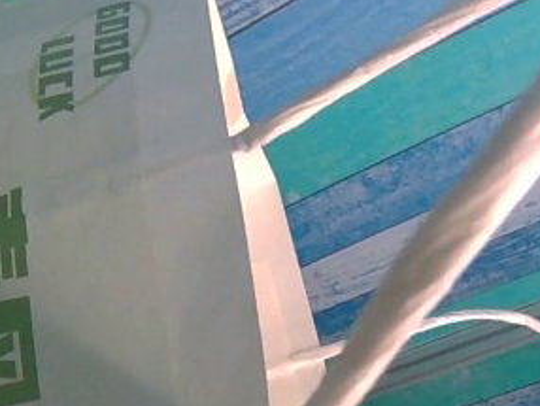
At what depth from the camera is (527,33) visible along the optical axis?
1.871 ft

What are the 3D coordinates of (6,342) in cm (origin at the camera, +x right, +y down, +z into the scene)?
(-5.3, 2.8, 14.6)

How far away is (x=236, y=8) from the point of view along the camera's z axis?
508 millimetres

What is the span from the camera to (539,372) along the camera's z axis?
87.4 centimetres

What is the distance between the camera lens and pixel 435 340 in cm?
92.3

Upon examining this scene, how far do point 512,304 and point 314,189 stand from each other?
36.1cm

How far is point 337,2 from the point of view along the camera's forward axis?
1.704 ft

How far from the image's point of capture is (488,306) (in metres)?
0.88

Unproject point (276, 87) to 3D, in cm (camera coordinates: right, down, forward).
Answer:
(0.5, -8.5, 56.6)

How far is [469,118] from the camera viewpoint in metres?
0.63

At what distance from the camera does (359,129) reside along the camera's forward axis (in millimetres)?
616

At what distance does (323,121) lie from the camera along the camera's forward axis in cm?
60.3

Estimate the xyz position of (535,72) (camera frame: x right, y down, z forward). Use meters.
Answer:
(0.211, -0.102, 0.602)
